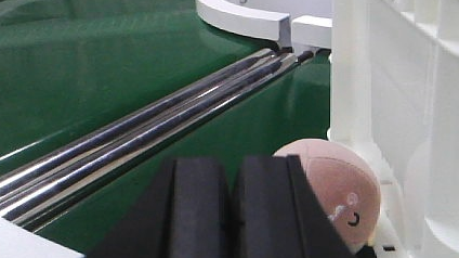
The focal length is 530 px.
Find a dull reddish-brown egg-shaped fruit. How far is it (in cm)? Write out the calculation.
Location: (335, 184)
Opposite edges: (304, 138), (375, 227)
Span in the image = √((375 - 304)² + (227 - 138)²) = 114 px
True span ≈ 6.8 cm
Distance from the camera = focal length · true span / span in the image = 530 · 6.8 / 114 = 31.6 cm
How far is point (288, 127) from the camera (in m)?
0.56
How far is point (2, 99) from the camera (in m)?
0.67
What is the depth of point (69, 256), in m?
0.32
